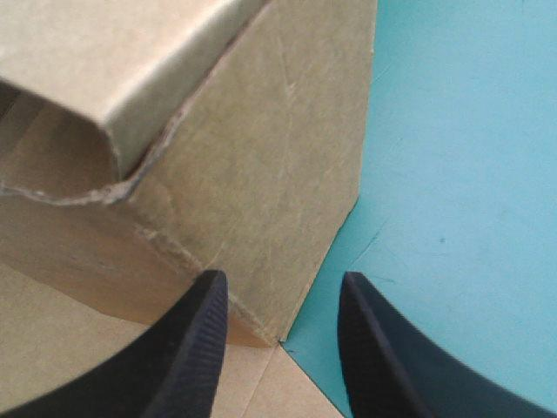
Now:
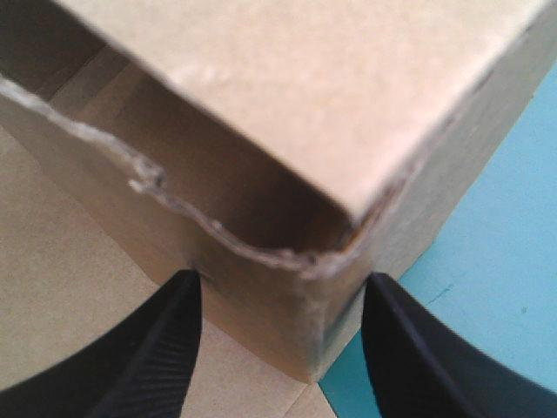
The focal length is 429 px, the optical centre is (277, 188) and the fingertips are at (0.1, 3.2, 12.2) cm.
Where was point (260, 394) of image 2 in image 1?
[233, 370]
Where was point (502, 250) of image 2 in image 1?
[416, 193]
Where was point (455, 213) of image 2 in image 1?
[367, 170]
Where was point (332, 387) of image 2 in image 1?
[295, 346]
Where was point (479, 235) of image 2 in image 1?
[394, 185]
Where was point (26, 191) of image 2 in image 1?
out of view
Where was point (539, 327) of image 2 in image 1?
[457, 252]
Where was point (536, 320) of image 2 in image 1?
[454, 247]
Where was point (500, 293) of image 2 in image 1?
[420, 230]
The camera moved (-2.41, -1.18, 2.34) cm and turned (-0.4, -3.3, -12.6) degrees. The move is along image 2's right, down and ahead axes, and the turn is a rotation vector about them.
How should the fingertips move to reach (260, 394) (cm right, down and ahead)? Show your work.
In image 1: (233, 370)
Lens distortion: small
Without the rotation = (233, 370) rotated by (0.4, 3.3, 12.6) degrees = (220, 354)
Shift in x = 220 - 260 = -40 px
Pixels from centre = 220 - 277 = -57 px
Depth = (focal length * move right - pixels from centre * move ahead) / shift = (429 * (-2.41) - (-57) * 2.34) / (-40) = (-1033.89 - (-133.38)) / (-40) = -900.51 / (-40) = 22.5 cm
Right of the camera: about -0.9 cm
Down from the camera: about 10.6 cm
Offset = (right, down, depth) - fingertips = (-0.9, 10.6, 22.5) - (0.1, 3.2, 12.2) = (-1.0, 7.4, 10.3) cm
Between the fingers? no
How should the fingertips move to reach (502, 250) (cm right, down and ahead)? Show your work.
In image 1: (416, 193)
Lens distortion: small
Without the rotation = (416, 193) rotated by (0.4, 3.3, 12.6) degrees = (439, 224)
Shift in x = 439 - 502 = -63 px
Pixels from centre = 439 - 277 = 162 px
Depth = (focal length * move right - pixels from centre * move ahead) / shift = (429 * (-2.41) - 162 * 2.34) / (-63) = (-1033.89 - 379.08) / (-63) = -1412.97 / (-63) = 22.4 cm
Right of the camera: about 11.6 cm
Down from the camera: about 3.2 cm
Offset = (right, down, depth) - fingertips = (11.6, 3.2, 22.4) - (0.1, 3.2, 12.2) = (11.5, 0.0, 10.2) cm
Between the fingers? no
